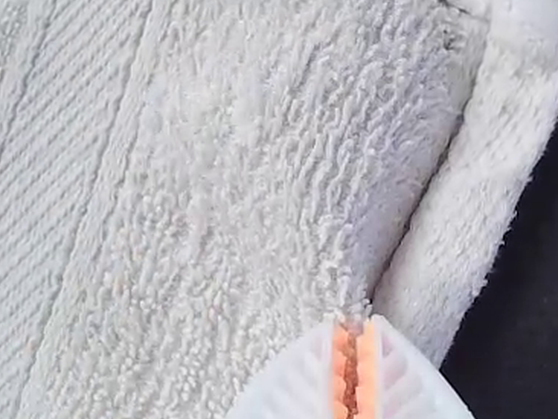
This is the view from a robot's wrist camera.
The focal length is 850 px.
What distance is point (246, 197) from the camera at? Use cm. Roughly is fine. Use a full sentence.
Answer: From where the picture was taken, point (246, 197) is about 13 cm away.
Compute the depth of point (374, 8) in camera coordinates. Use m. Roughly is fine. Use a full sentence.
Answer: In this image, the depth of point (374, 8) is roughly 0.13 m.
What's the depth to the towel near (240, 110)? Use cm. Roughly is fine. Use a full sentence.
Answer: Relative to the camera, the towel near (240, 110) sits at a depth of 13 cm.
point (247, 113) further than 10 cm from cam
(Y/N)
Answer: Y
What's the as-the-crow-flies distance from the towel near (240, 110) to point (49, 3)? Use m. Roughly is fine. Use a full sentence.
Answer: Going straight from the towel near (240, 110) to point (49, 3) covers 0.04 m.
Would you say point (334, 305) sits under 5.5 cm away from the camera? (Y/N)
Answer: N
